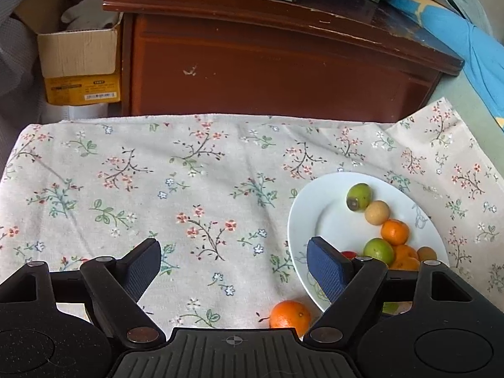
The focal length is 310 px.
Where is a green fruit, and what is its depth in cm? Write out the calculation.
Location: (359, 197)
Endpoints: (359, 183), (359, 211)
Apparent size = 211 - 183 = 28 px
Real size ~ 3.0 cm
Depth = focal length * real size / apparent size = 310 * 3.0 / 28 = 33.2 cm
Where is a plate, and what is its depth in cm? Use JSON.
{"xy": [319, 212], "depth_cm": 31.5}
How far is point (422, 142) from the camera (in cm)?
43.5
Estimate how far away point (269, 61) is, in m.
0.34
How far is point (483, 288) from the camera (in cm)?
28.8
